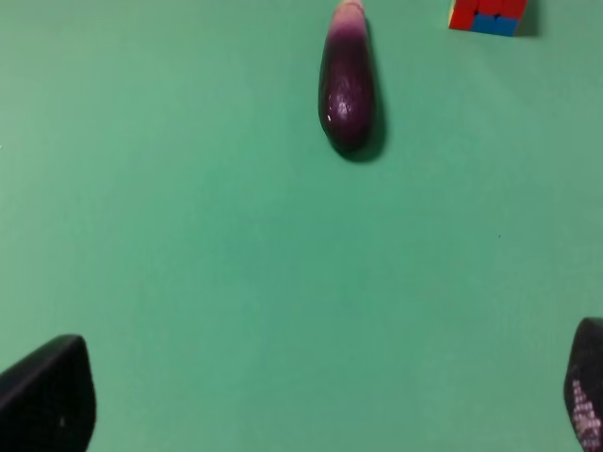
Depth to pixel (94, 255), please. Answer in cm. Roughly 37.8 cm.
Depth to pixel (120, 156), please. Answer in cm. Roughly 41.7 cm.
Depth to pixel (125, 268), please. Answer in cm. Roughly 37.4 cm.
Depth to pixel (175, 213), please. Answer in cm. Roughly 39.4 cm.
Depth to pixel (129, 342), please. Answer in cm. Roughly 35.0 cm.
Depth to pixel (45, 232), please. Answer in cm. Roughly 38.6 cm.
